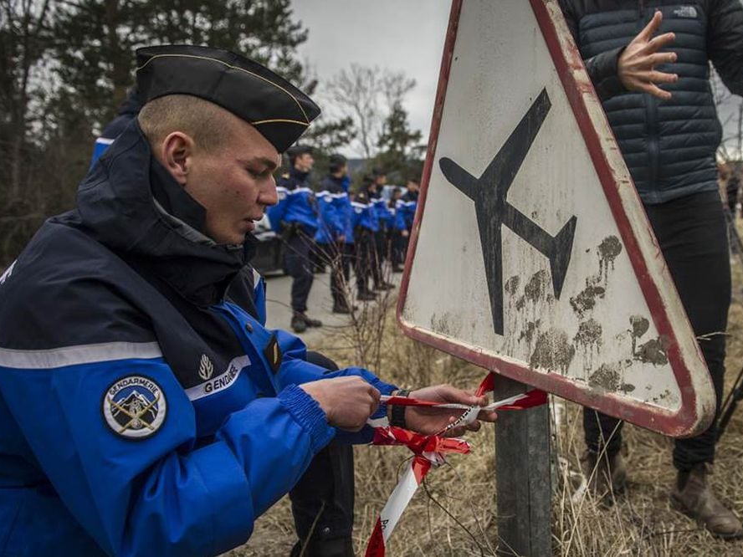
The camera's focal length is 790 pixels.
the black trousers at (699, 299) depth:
208 cm
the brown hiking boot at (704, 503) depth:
207 cm
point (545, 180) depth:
129 cm
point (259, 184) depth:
156 cm
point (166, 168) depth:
147 cm
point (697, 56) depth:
203 cm
